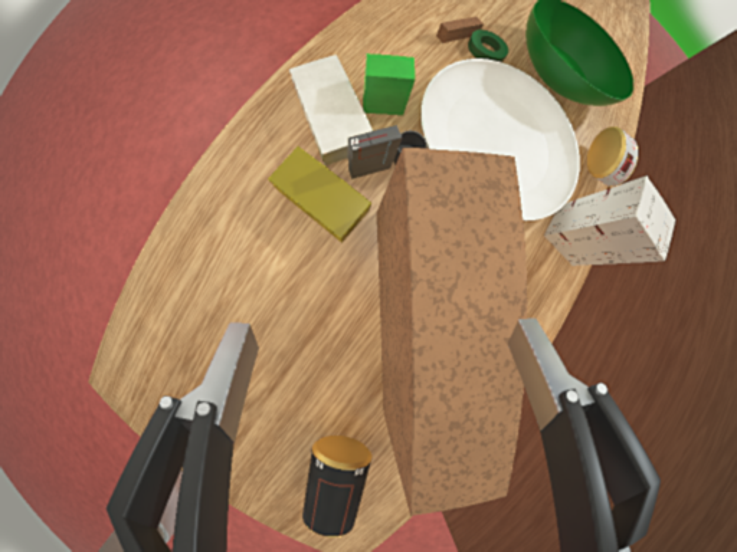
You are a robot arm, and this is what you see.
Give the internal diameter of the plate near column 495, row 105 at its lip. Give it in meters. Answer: 0.220 meters
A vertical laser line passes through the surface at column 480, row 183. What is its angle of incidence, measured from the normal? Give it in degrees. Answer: 0 degrees
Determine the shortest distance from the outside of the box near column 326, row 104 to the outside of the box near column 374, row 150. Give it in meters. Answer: 0.012 meters
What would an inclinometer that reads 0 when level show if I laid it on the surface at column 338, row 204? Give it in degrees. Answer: 0 degrees
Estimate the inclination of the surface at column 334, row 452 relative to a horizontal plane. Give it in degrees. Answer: 90 degrees
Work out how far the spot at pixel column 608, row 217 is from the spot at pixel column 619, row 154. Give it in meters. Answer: 0.140 meters
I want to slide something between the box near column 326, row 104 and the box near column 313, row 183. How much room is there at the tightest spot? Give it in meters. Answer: 0.009 meters
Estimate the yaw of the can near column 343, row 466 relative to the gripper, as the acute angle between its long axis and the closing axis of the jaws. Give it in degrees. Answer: 79 degrees
